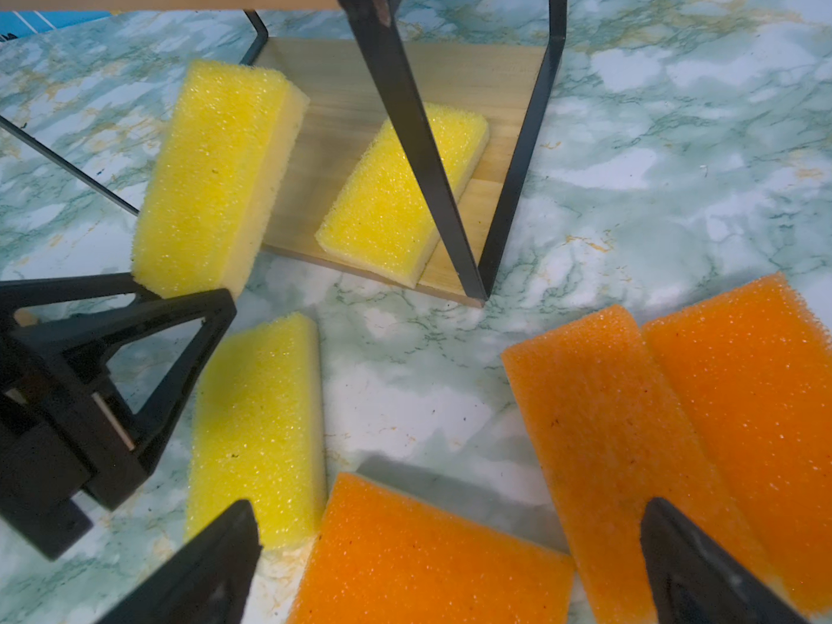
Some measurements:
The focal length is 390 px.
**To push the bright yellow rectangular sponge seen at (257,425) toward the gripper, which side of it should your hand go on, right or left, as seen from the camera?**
left

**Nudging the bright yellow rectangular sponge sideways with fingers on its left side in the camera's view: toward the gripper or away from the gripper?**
toward the gripper

